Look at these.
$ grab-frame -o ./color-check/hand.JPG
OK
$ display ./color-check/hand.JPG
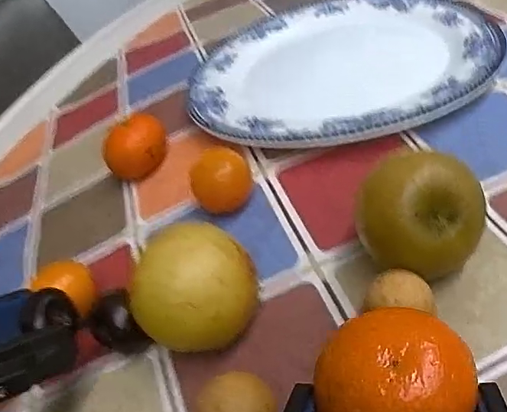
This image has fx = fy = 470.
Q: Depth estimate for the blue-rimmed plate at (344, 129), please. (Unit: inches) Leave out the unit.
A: 9
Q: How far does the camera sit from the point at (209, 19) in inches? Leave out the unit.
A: 19
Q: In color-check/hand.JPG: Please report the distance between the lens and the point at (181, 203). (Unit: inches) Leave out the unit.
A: 10
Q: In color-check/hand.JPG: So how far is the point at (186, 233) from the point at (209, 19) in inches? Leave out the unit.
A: 14
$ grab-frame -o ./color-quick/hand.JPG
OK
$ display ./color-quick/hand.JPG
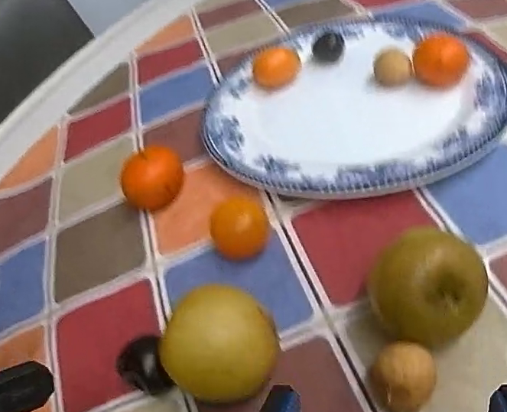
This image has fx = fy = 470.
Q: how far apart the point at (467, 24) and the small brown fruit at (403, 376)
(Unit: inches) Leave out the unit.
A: 13
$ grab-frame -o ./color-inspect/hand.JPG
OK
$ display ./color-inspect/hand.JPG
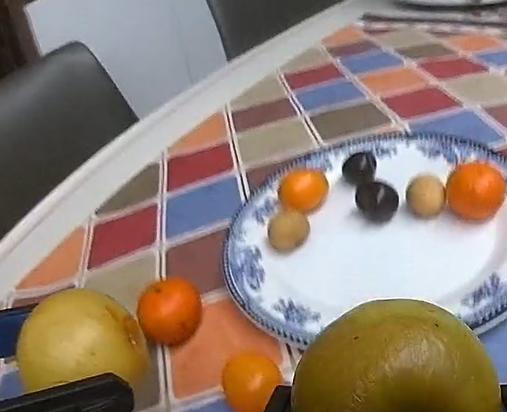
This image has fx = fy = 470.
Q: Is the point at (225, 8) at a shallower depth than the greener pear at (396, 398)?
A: nope
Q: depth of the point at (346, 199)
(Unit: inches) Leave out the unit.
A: 13
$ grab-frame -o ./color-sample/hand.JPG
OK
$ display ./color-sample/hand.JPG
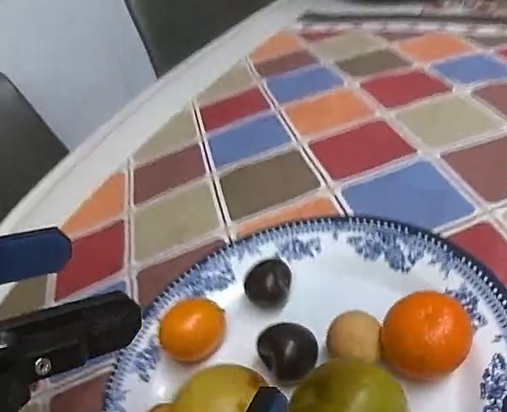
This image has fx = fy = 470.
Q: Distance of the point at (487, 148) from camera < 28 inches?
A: yep
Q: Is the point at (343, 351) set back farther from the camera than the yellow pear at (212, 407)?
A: yep
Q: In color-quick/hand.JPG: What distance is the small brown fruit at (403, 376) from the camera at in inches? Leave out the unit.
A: 6
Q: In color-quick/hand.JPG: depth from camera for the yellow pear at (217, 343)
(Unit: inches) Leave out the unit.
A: 7
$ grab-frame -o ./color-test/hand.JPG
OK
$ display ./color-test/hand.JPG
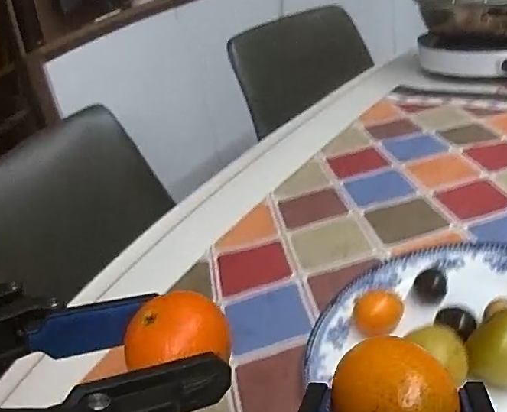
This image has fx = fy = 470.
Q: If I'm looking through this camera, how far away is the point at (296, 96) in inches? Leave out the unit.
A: 38
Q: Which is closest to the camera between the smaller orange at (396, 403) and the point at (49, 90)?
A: smaller orange at (396, 403)
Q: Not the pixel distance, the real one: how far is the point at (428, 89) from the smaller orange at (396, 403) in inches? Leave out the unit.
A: 29
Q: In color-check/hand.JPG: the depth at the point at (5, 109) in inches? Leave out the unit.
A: 32
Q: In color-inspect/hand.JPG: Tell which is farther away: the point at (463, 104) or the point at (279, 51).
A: point at (279, 51)
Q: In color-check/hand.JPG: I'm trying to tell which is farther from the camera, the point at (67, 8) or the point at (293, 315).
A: point at (67, 8)
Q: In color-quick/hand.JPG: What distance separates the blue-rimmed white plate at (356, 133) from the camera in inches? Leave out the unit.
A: 11
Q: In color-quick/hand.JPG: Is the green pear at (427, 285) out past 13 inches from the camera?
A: nope
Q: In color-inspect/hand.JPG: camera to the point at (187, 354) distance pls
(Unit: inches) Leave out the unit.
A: 11
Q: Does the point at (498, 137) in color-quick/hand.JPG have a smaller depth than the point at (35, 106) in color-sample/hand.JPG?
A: yep
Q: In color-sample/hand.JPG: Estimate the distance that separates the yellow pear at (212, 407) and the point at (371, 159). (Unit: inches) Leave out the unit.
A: 9
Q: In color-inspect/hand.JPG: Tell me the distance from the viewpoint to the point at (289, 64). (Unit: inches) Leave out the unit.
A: 25
